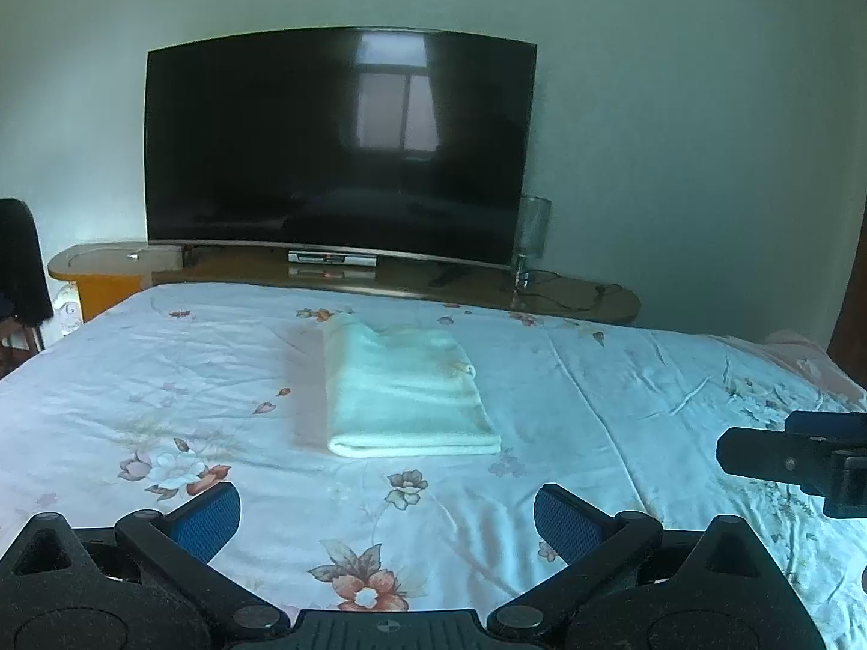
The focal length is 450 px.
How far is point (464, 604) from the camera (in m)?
0.308
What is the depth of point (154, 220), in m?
1.307
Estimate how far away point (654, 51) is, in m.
1.036
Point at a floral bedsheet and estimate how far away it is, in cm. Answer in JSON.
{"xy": [89, 397], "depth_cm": 47.8}
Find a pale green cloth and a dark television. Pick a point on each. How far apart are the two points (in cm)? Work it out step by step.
Pale green cloth: pixel (410, 391), depth ≈ 52.8 cm
Dark television: pixel (341, 145), depth ≈ 115.6 cm
Difference in the image plane ≈ 70.3 cm
Depth difference = 115.6 - 52.8 = 62.8 cm
Total distance = √(difference in the image plane² + depth difference²) = √(70.3² + 62.8²) = 94.3 cm
